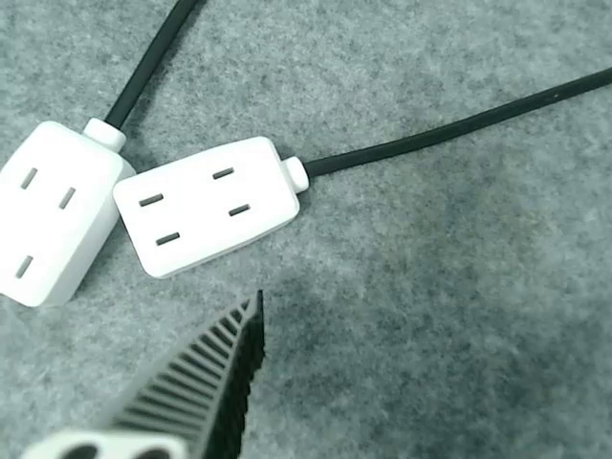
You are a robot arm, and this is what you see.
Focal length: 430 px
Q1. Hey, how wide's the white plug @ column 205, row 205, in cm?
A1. That'd be about 3.0 cm.

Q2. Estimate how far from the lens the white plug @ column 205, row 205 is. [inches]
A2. Roughly 4.9 in from the viewpoint.

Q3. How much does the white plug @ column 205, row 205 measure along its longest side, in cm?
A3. Probably 5.7 cm.

